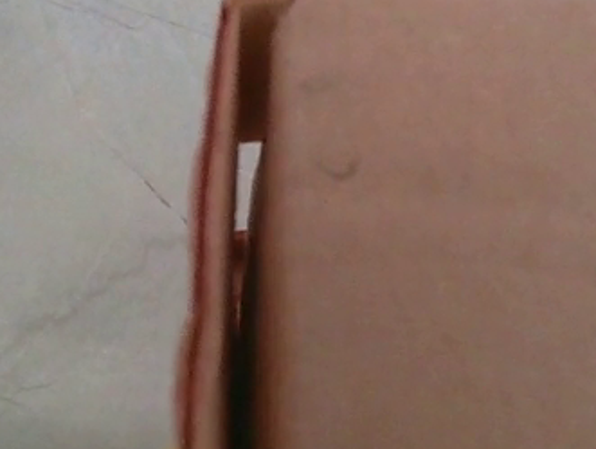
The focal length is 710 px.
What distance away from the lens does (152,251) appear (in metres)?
0.19

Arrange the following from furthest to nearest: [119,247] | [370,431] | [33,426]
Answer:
1. [119,247]
2. [33,426]
3. [370,431]

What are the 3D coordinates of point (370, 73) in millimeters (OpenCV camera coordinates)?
(6, -13, 61)

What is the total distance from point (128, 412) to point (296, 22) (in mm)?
130

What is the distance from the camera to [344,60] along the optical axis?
0.202 feet

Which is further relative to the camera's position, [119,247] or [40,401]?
[119,247]

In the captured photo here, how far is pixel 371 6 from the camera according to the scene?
64 millimetres

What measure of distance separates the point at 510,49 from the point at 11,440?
132 millimetres

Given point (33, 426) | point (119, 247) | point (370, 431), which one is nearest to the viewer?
point (370, 431)

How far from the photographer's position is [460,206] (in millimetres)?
58

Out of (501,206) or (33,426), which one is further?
(33,426)

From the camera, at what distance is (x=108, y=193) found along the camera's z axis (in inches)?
7.19

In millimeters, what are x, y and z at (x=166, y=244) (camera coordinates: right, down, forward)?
(-36, 5, 190)

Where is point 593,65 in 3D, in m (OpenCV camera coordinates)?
(0.025, -0.014, 0.063)

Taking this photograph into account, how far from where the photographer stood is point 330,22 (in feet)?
0.21

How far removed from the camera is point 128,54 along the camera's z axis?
200 mm

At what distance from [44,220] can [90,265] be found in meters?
0.02

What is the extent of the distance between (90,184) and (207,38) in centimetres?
7.1

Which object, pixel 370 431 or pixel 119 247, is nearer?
pixel 370 431

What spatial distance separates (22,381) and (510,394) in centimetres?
12.9

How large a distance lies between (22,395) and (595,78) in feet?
0.44

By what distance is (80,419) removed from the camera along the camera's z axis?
16.0 centimetres

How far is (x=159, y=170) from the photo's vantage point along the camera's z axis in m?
0.20
